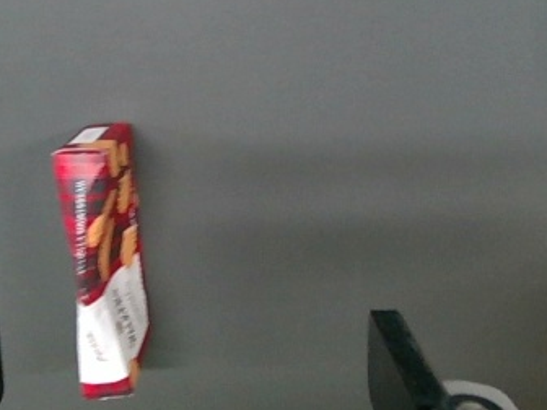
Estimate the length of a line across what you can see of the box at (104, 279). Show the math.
Actual size ≈ 22.2 cm
Opposite edges: (91, 126), (114, 395)
Apparent size = √((114 − 91)² + (395 − 126)²) = 270 px
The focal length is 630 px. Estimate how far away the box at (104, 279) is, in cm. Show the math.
Distance from the camera = focal length × actual size ÷ apparent size = 630 × 22.2 ÷ 270 = 51.8 cm
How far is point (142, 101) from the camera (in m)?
0.58
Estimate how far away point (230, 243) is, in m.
0.60
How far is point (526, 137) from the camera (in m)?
0.58
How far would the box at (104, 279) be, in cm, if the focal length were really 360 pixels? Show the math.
Distance from the camera = focal length × actual size ÷ apparent size = 360 × 22.2 ÷ 270 = 29.6 cm
